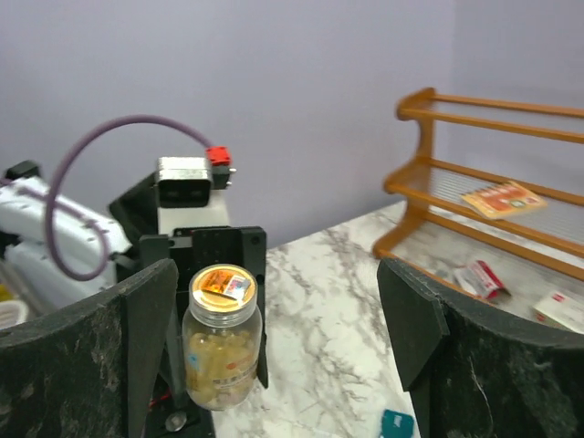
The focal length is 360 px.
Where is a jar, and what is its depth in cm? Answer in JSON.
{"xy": [222, 321], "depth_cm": 19.8}
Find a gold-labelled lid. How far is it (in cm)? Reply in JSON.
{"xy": [222, 287], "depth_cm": 20.5}
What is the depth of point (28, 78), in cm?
56.9
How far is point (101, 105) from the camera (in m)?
0.623
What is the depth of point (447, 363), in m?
0.086
